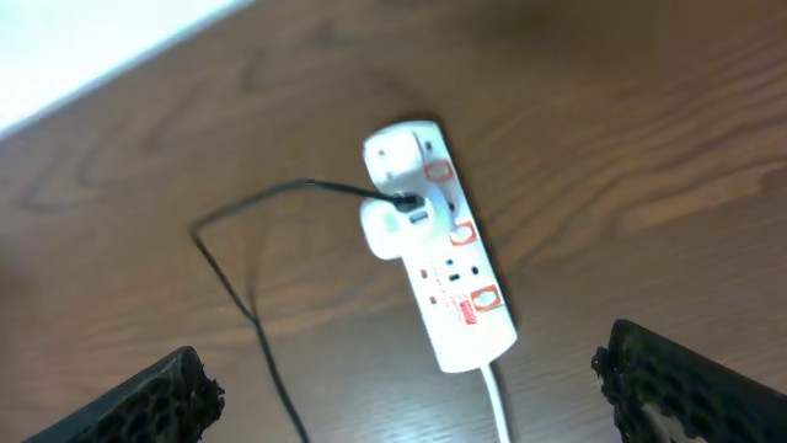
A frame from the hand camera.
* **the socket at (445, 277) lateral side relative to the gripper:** right
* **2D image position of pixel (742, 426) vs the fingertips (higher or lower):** lower
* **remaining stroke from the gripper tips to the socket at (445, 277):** 20.2 cm
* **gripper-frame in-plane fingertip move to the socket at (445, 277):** 4.3 cm to the right, then 10.5 cm down
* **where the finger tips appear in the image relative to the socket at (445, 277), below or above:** below
